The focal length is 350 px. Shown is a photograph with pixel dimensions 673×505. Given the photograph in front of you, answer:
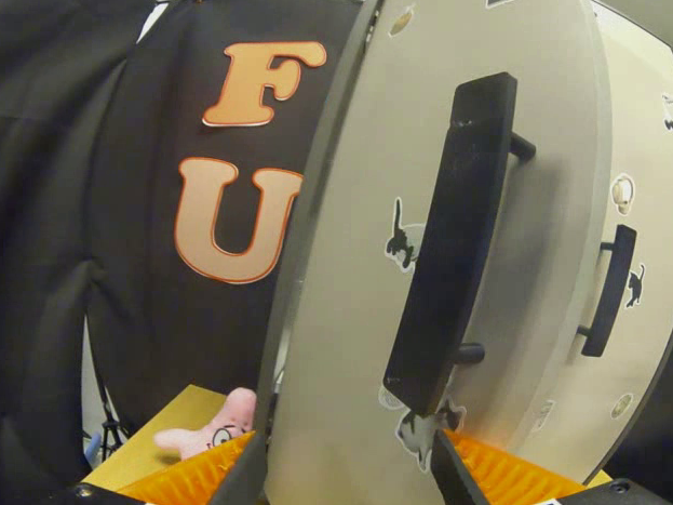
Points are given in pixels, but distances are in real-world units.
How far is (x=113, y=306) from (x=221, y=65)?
78.4cm

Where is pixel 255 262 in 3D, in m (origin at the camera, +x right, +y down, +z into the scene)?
(-0.190, 0.025, 0.792)

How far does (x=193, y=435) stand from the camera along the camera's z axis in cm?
43.3

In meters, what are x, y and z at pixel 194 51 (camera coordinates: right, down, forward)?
(-0.419, -0.676, 0.793)

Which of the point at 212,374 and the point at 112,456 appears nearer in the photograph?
the point at 112,456

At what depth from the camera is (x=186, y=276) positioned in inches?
31.31

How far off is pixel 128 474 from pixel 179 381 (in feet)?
1.467

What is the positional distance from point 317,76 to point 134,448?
102.8 centimetres

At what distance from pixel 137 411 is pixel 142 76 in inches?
42.58

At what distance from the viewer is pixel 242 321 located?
801 mm

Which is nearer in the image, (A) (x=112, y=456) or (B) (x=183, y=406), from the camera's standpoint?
(A) (x=112, y=456)

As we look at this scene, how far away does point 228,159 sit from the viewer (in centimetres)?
78.6

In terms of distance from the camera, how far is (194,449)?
40.9cm

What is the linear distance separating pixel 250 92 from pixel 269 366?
0.770 m

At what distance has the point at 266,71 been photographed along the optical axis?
791 millimetres

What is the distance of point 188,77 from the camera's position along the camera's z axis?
0.788 m

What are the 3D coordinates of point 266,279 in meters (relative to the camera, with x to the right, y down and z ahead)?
(-0.164, 0.070, 0.792)

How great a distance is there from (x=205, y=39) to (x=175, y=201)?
0.585m

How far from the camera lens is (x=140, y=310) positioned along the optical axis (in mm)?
787

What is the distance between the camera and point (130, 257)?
0.767m
